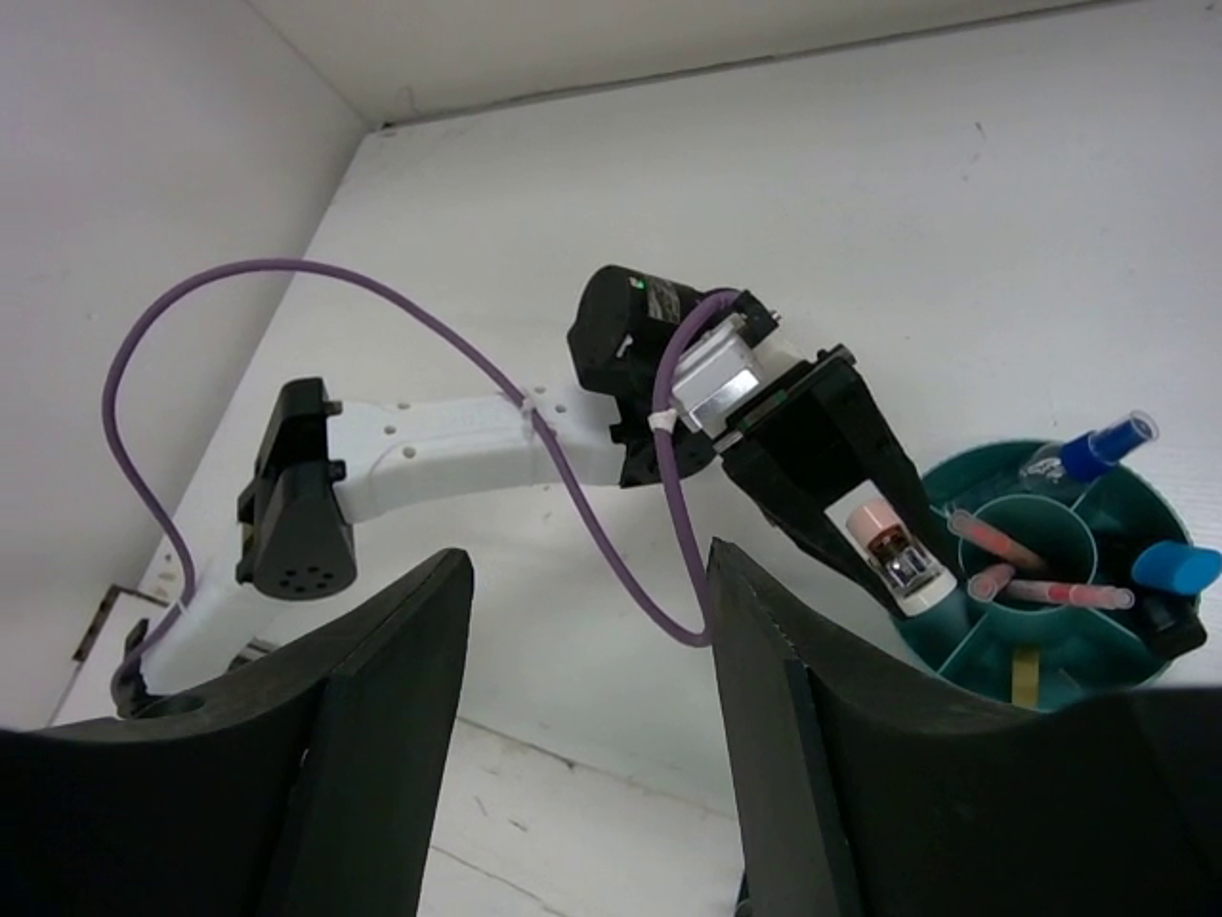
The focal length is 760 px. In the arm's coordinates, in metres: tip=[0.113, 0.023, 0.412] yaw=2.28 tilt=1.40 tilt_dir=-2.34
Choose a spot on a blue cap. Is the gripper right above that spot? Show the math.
Blue cap: at (1169, 568)
Where the gripper would land: (894, 773)
Error right in the image: about 0.152 m
Error up in the image: about 0.068 m
Image right, in the arm's axes = (cos(yaw), sin(yaw)) = (cos(2.28), sin(2.28)) = (-0.651, 0.759)
Image up, in the arm's axes = (-sin(yaw), cos(yaw)) = (-0.759, -0.651)
Move = error right * image right + error up * image up = 0.152 * (-0.651, 0.759) + 0.068 * (-0.759, -0.651) = (-0.151, 0.071) m
New position = tip + move = (0.113, 0.023) + (-0.151, 0.071) = (-0.038, 0.094) m
Length of the move = sqrt((-0.151)^2 + 0.071^2) = 0.167 m
Lined up (within 0.02 m)? 0.167 >= 0.02, so no
